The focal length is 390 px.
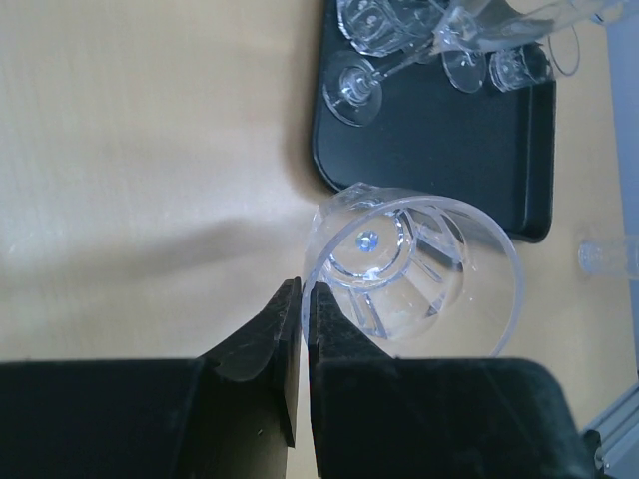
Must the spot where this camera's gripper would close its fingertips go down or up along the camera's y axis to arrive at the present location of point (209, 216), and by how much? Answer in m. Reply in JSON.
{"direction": "up", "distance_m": 0.036}

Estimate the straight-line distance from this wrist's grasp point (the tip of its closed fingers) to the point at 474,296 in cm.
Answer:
7.9

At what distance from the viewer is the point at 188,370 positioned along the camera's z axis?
0.124ft

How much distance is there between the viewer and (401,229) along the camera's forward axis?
7.78 inches

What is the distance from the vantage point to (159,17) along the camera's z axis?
25.0cm

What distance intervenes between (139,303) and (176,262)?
0.033 m

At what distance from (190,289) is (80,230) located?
0.073 metres

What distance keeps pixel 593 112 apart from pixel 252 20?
56.1 centimetres

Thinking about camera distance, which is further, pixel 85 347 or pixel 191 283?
pixel 191 283

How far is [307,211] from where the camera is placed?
308mm

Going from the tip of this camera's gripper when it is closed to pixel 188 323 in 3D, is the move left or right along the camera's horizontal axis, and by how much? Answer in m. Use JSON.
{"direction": "left", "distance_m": 0.082}

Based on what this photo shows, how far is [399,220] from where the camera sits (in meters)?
0.197

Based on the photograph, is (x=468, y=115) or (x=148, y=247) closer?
(x=148, y=247)

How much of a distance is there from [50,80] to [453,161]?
13.65 inches

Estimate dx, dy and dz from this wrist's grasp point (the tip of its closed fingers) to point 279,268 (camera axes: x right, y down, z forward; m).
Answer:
(-0.027, 0.002, 0.144)

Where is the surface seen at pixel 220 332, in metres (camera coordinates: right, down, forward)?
(-0.070, 0.060, 0.268)

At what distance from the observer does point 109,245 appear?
232mm

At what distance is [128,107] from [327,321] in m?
0.211

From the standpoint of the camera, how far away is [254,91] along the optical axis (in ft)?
0.935

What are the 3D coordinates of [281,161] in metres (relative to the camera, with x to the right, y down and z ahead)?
(-0.031, -0.064, 0.296)

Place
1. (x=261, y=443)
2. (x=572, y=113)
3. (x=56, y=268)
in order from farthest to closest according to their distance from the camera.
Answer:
(x=572, y=113) > (x=56, y=268) > (x=261, y=443)

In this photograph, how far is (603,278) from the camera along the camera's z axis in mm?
598

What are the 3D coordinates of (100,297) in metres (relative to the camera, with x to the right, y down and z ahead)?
(-0.131, 0.031, 0.228)

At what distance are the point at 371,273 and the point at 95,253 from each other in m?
0.161

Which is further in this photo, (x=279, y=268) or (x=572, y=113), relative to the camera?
(x=572, y=113)

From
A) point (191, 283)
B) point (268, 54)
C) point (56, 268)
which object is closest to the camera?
point (56, 268)

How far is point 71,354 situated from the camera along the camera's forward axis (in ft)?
0.721
